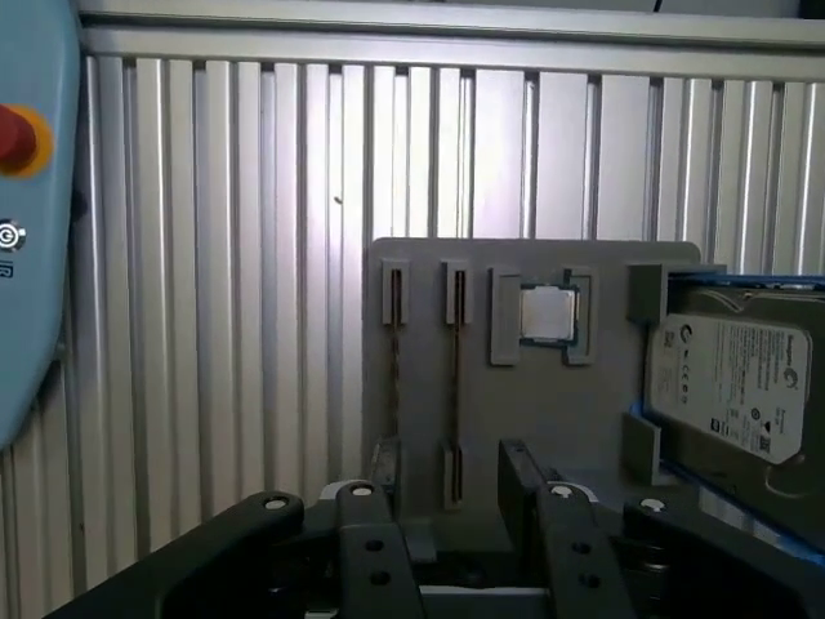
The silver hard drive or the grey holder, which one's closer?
The silver hard drive.

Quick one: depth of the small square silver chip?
Approx. 0.303 metres.

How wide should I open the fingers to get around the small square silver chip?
Approx. 0.032 metres.

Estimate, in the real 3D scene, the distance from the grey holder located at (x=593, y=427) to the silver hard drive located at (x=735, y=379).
Approx. 0.100 metres.

